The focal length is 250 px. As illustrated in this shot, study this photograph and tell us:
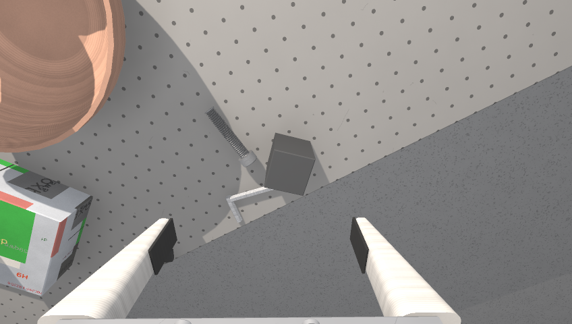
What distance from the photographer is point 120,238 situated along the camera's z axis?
279 mm

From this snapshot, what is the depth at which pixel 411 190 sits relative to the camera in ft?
3.30

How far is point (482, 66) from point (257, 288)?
1267 millimetres

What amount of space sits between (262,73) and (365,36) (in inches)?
3.45

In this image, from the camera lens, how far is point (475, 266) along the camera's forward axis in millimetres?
1188

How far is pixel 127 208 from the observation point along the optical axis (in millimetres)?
263

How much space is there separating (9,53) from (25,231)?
14.9 centimetres

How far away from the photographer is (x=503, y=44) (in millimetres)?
203

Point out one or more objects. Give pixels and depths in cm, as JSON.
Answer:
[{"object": "block", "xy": [289, 165], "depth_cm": 19.8}, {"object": "bolt", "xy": [232, 138], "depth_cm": 22.1}, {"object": "hex key", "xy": [241, 196], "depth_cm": 25.3}]

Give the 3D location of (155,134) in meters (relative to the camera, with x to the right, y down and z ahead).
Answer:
(-0.120, -0.025, 0.230)

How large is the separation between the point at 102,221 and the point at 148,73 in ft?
0.56

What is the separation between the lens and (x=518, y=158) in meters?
0.96

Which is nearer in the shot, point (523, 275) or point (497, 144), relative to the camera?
point (497, 144)

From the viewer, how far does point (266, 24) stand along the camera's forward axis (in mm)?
195

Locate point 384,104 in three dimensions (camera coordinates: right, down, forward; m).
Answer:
(0.087, -0.051, 0.222)

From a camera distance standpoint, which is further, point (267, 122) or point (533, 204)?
point (533, 204)

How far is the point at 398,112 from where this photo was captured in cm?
22.5

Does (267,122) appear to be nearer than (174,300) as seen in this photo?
Yes
